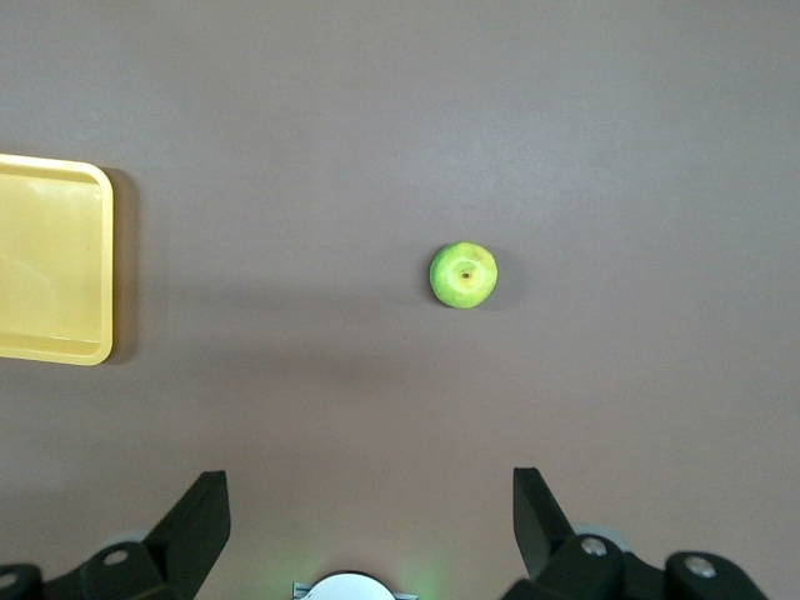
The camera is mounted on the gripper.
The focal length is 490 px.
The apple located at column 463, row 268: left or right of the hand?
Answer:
From the hand's current position, the apple located at column 463, row 268 is to the right.
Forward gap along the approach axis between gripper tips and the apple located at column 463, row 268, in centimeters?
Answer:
Only counting the approach direction, the apple located at column 463, row 268 is forward of the fingertip plane by 41.5 cm.
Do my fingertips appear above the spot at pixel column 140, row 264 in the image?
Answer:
No.
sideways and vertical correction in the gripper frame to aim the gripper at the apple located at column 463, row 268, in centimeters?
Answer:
To line the gripper up with the apple located at column 463, row 268 in its own frame, it should move 8.5 cm to the right and 5.2 cm up.
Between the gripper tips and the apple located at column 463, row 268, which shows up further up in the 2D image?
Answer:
In the 2D image, the apple located at column 463, row 268 appears further up.
